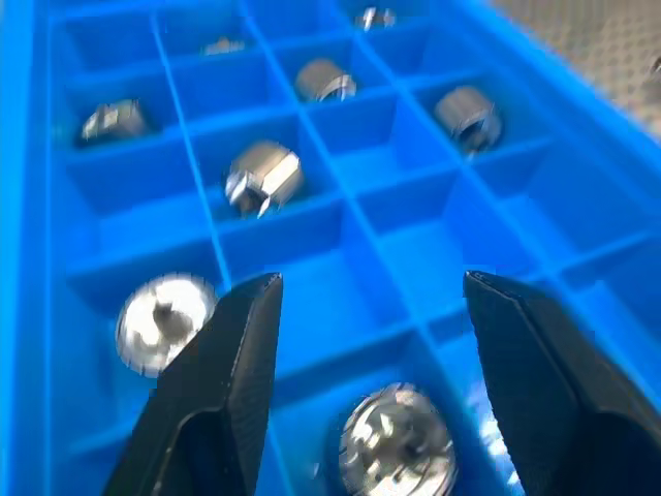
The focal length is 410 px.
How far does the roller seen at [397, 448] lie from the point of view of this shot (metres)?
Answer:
0.116 metres
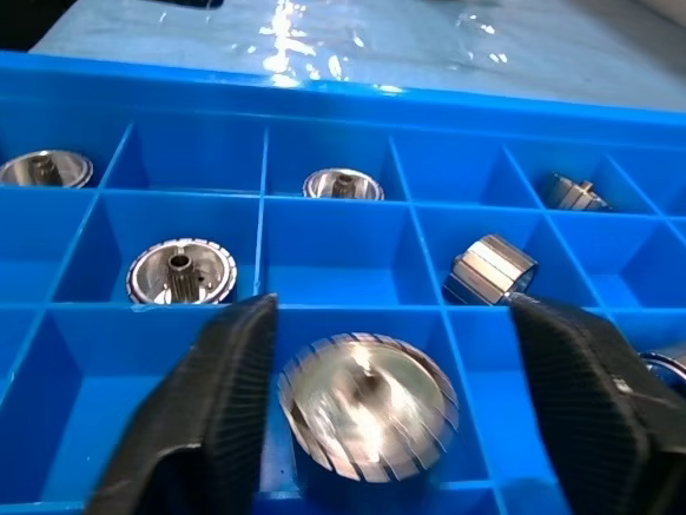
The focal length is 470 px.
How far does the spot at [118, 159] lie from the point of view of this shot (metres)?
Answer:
0.164 metres
